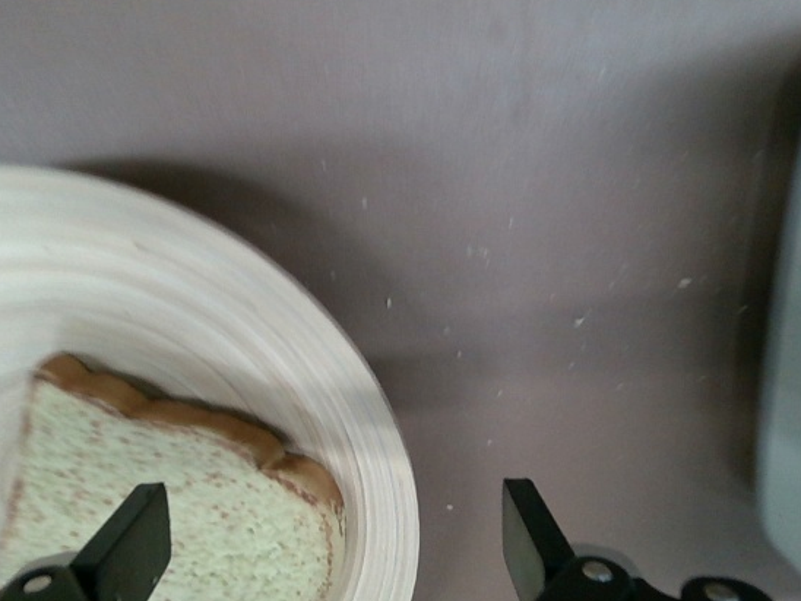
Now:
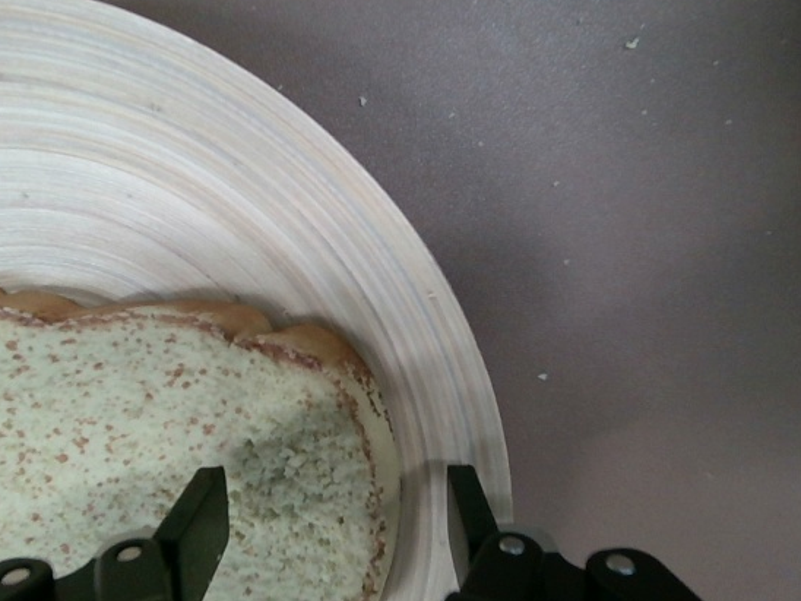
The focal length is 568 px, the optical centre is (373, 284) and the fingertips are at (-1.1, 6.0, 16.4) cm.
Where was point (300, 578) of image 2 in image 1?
out of view
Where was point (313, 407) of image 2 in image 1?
[303, 525]
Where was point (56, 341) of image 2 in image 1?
[129, 430]
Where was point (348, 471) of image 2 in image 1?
[313, 567]
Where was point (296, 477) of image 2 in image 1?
[276, 560]
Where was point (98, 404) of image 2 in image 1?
[148, 477]
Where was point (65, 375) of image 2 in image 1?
[128, 452]
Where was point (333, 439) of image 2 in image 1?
[310, 547]
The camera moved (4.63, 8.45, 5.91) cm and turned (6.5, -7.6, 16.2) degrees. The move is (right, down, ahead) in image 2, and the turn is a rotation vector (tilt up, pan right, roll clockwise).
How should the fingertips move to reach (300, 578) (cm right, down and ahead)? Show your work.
Same point in image 1: out of view, so can't triangulate
Depth by eye ~ 15.6 cm
Right of the camera = (x - centre x) * depth / focal length = (300 - 373) * 15.6 / 568 = -2.0 cm
Down from the camera = (y - centre y) * depth / focal length = (578 - 284) * 15.6 / 568 = 8.1 cm
Offset = (right, down, depth) - fingertips = (-2.0, 8.1, 15.6) - (-1.1, 6.0, 16.4) = (-0.9, 2.1, -0.8) cm
If I closed now, would that point be between the fingertips? no
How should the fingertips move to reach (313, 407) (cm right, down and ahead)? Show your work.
Same point in image 1: (303, 525)
Lens distortion: small
With the camera's turn undone = (303, 525) rotated by (-6.5, 7.6, -16.2) degrees = (459, 605)
Parallax in y = 605 - 407 = 198 px
Pixels from centre = 605 - 284 = 321 px
Depth = (focal length * move down - pixels from centre * move ahead) / parallax = (568 * 8.45 - 321 * 5.91) / 198 = (4799.6 - 1897.11) / 198 = 2902.49 / 198 = 14.7 cm
Right of the camera = (x - centre x) * depth / focal length = (313 - 373) * 14.7 / 568 = -1.6 cm
Down from the camera = (y - centre y) * depth / focal length = (407 - 284) * 14.7 / 568 = 3.2 cm
Offset = (right, down, depth) - fingertips = (-1.6, 3.2, 14.7) - (-1.1, 6.0, 16.4) = (-0.5, -2.8, -1.7) cm
If I closed now, would that point be between the fingertips? no
